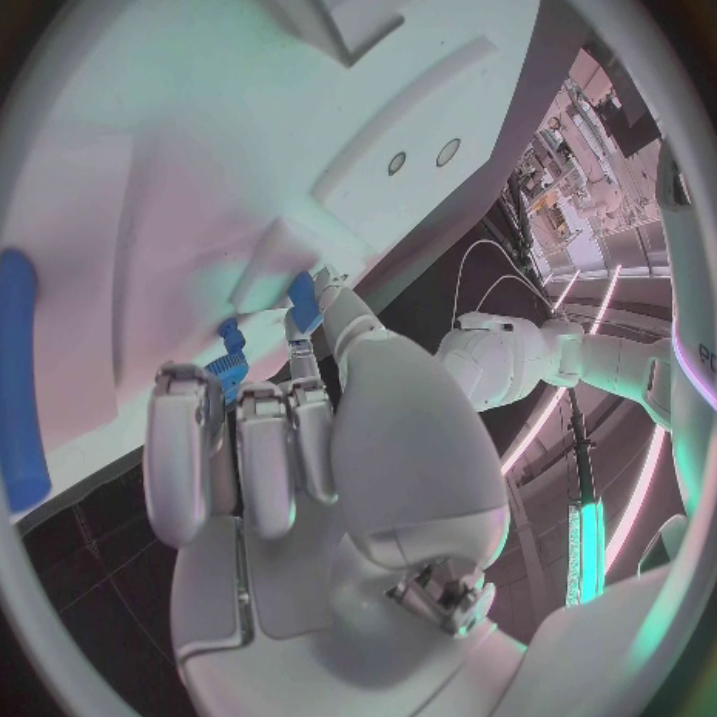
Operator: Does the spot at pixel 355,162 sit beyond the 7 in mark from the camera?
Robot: no
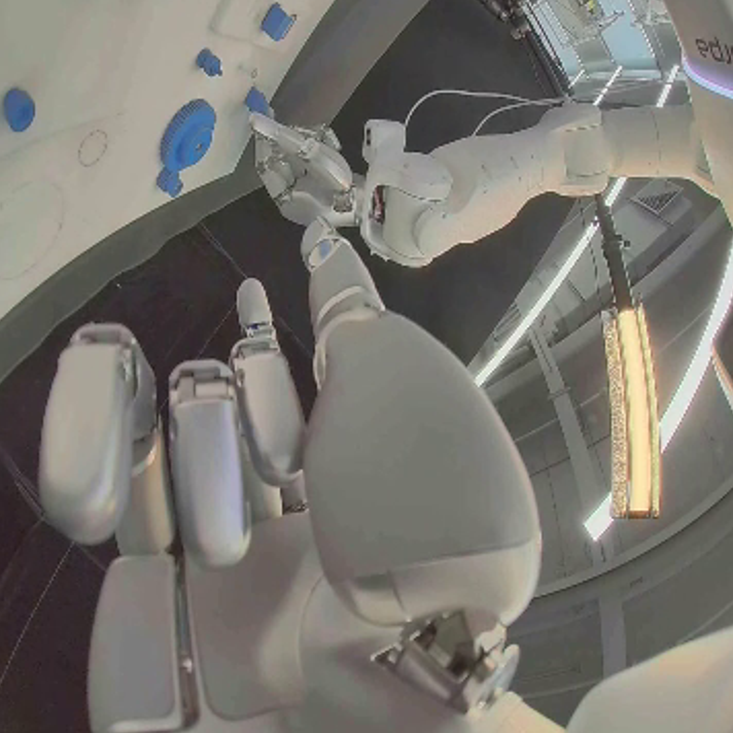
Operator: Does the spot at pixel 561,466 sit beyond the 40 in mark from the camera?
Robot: yes
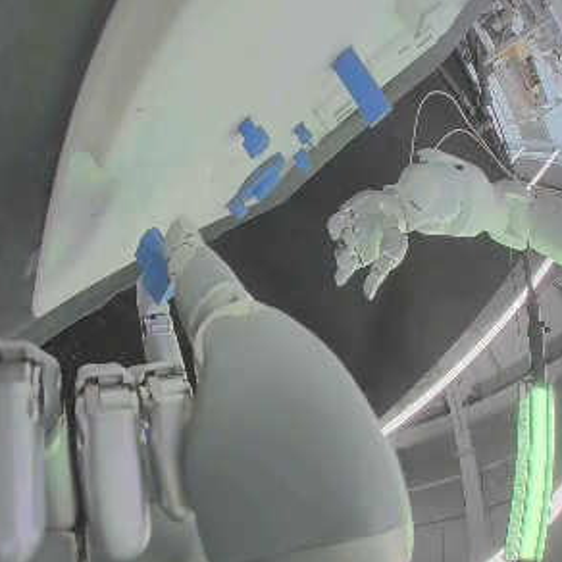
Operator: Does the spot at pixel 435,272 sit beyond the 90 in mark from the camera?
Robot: no
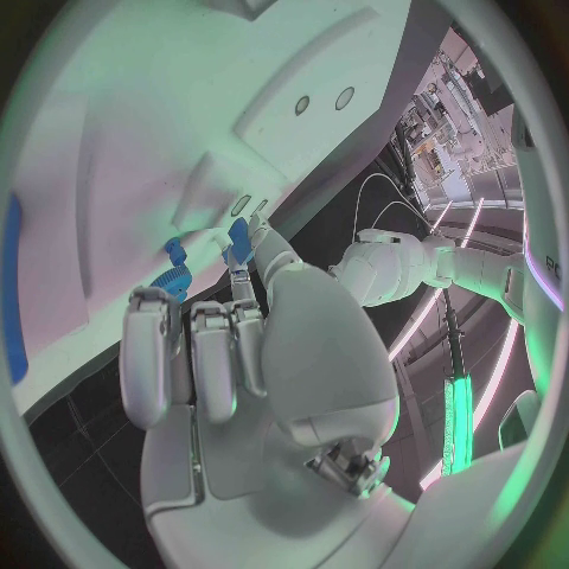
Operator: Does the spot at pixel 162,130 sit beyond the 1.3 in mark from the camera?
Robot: yes
